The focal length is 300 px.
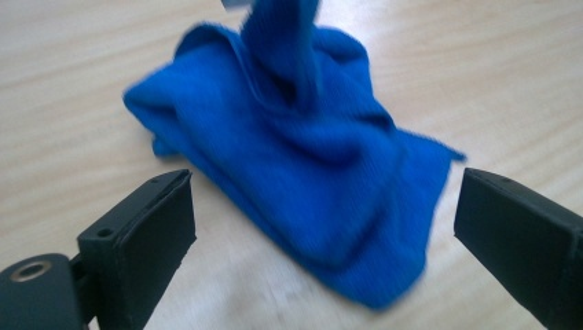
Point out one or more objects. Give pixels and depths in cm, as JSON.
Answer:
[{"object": "cloth", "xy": [310, 157], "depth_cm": 14.1}]

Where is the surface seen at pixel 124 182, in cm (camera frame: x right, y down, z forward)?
(-9.2, 1.0, 16.5)

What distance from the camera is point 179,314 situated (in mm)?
129

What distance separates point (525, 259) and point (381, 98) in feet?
0.463

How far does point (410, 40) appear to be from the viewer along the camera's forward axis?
0.738 feet

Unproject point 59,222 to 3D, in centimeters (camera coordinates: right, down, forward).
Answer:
(-12.0, 3.0, 15.3)

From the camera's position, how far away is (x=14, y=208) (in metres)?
0.157

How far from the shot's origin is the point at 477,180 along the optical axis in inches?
3.25

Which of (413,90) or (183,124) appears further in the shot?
(413,90)

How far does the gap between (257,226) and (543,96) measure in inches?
7.90

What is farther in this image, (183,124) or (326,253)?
(183,124)

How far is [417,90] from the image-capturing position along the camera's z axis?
197 millimetres

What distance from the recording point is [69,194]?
16.1cm

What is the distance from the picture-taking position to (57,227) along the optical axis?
15.1 centimetres

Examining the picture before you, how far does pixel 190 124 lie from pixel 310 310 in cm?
10.1

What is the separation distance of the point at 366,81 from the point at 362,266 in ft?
0.376

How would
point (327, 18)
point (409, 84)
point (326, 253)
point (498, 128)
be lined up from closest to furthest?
point (326, 253)
point (498, 128)
point (409, 84)
point (327, 18)

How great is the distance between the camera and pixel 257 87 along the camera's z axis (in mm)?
144
